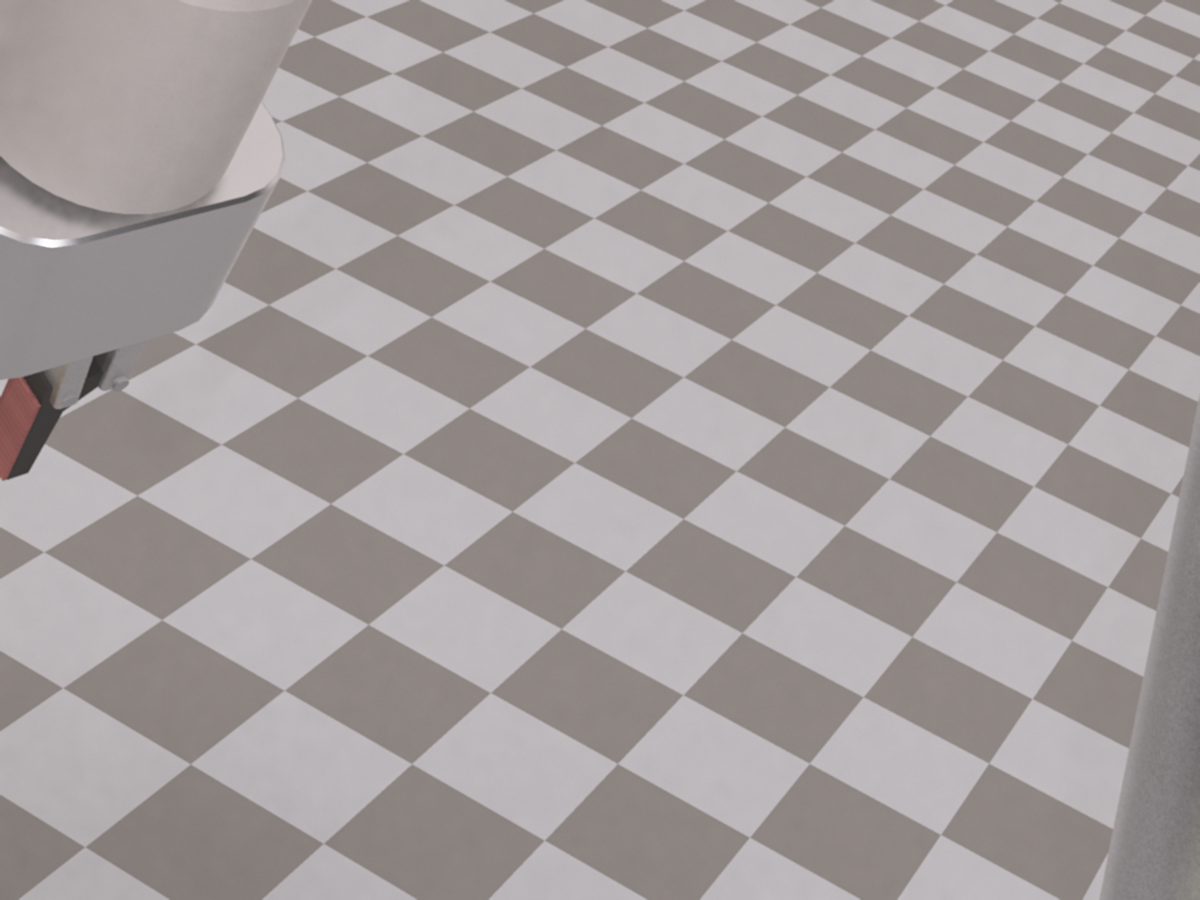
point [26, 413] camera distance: 561 mm
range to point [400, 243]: 998 mm
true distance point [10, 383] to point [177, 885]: 161 mm
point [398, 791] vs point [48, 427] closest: Point [48, 427]
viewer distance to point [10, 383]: 562 mm
